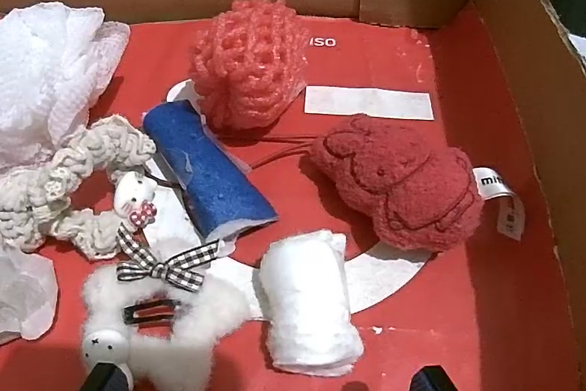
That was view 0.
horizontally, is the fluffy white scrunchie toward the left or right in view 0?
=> left
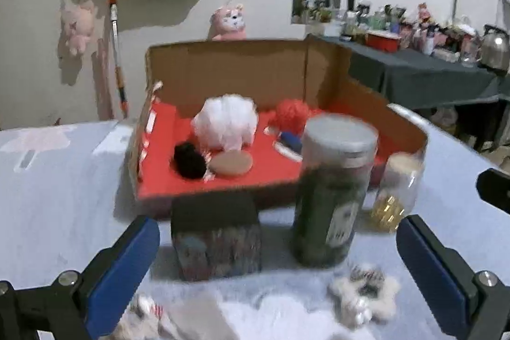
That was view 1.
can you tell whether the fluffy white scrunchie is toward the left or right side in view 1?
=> right
